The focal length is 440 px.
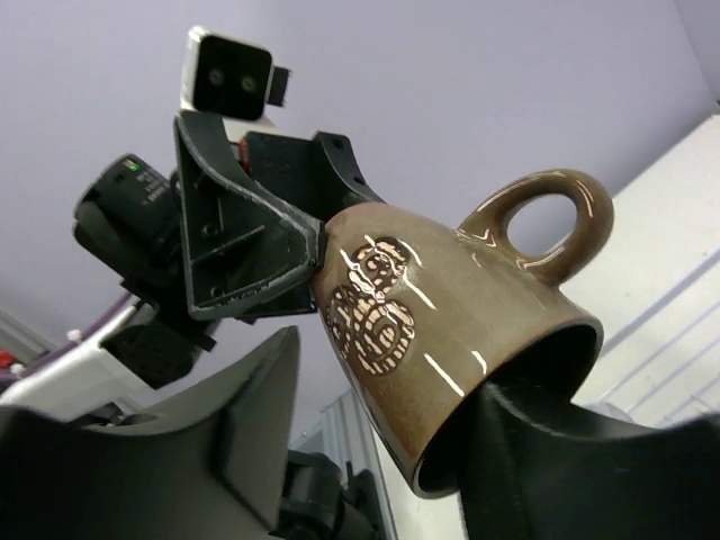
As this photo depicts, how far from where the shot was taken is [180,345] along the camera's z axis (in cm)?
31.9

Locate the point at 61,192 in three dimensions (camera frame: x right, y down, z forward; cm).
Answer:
(-41.5, -11.3, 59.0)

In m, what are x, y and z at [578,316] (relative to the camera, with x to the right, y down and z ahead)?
(0.054, 0.010, 0.114)

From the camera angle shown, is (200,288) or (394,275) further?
(200,288)

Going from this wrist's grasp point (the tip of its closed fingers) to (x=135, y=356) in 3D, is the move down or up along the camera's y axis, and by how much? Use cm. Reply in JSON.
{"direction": "down", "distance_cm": 4.2}

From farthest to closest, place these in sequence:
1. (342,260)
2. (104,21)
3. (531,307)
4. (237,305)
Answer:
(104,21) → (237,305) → (342,260) → (531,307)

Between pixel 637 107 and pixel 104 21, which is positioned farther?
pixel 637 107

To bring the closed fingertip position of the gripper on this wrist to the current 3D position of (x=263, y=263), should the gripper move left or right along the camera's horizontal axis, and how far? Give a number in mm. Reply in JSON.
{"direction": "left", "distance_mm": 41}

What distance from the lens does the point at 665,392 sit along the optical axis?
0.419m

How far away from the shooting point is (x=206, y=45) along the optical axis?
23.2 cm

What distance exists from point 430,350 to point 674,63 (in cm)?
77.3

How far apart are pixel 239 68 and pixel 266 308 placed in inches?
5.47

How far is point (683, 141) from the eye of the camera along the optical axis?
25.91 inches

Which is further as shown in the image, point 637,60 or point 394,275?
point 637,60

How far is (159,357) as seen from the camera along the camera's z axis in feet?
1.075

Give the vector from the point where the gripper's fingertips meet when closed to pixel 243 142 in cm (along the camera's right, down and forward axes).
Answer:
(-6.1, -8.5, 7.2)

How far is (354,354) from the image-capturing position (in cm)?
12.2

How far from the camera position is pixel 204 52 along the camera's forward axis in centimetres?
23.2

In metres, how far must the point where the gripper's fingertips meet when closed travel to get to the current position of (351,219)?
0.038

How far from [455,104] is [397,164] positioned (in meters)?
0.116

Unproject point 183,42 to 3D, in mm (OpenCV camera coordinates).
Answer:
(-231, -293, 546)

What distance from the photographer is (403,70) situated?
1.962 ft

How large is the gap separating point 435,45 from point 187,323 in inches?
19.48

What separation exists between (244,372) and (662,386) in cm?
45.9

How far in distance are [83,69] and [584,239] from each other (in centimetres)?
63.8

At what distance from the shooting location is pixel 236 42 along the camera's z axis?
238 mm

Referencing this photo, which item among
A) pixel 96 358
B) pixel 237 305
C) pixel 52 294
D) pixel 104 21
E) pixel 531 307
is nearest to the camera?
pixel 531 307
